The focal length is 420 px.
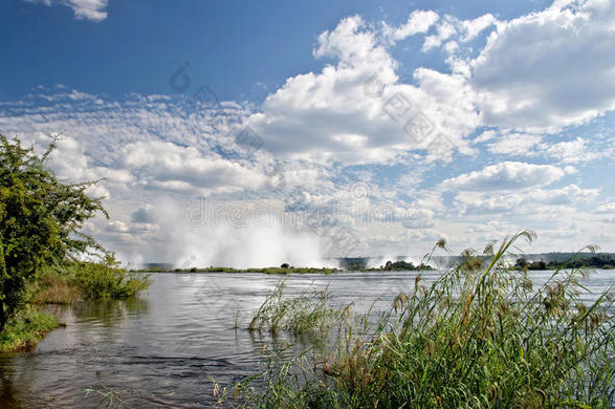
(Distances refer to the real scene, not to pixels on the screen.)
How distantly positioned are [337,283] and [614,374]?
5456 cm

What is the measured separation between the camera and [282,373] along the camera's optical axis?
639cm

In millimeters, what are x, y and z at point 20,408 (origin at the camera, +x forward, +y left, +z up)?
(8198, 5543, -3937)

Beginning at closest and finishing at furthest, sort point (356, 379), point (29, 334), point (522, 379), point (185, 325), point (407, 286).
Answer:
point (522, 379) < point (356, 379) < point (29, 334) < point (185, 325) < point (407, 286)

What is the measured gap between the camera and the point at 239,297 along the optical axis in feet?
124

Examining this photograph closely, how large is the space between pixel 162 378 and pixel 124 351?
3.88 meters

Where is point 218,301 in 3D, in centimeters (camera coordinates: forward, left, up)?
(3400, 714, -779)

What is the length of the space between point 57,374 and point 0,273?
150 inches

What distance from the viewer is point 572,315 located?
675cm

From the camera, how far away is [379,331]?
7365 mm

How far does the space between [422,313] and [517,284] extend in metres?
1.55

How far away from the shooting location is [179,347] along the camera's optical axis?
14929 mm

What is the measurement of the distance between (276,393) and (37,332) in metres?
13.3

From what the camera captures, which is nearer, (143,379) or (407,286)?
(143,379)

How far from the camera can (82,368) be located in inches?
453

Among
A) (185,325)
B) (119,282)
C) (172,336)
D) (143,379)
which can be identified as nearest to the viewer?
(143,379)

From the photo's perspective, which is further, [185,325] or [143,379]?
[185,325]

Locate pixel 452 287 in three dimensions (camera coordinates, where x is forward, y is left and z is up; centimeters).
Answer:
(634, -217, -125)

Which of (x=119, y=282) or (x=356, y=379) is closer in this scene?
(x=356, y=379)

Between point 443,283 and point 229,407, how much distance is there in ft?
17.2

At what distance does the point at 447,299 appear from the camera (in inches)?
258

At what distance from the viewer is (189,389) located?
9.86 meters

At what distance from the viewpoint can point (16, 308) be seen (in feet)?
43.9
